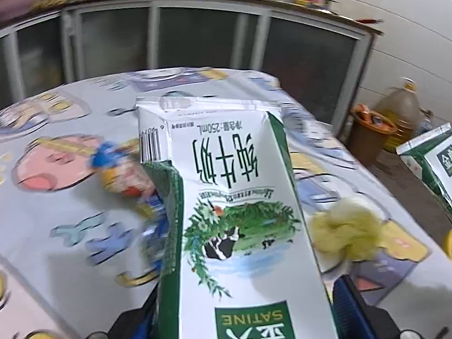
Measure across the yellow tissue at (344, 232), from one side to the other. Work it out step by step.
True size ≈ 6.3 cm
Edge pixels: (340, 253), (353, 200)
Apparent size = sqrt((353 - 340)^2 + (253 - 200)^2) = 55 px
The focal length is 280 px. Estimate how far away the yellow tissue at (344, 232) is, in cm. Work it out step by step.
Distance from the camera = focal length * true size / apparent size = 280 * 6.3 / 55 = 32.1 cm
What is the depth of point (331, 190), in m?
0.391
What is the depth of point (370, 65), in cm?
161.4
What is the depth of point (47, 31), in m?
1.126
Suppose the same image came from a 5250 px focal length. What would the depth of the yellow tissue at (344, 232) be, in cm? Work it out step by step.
Distance from the camera = focal length * true size / apparent size = 5250 * 6.3 / 55 = 601.4 cm
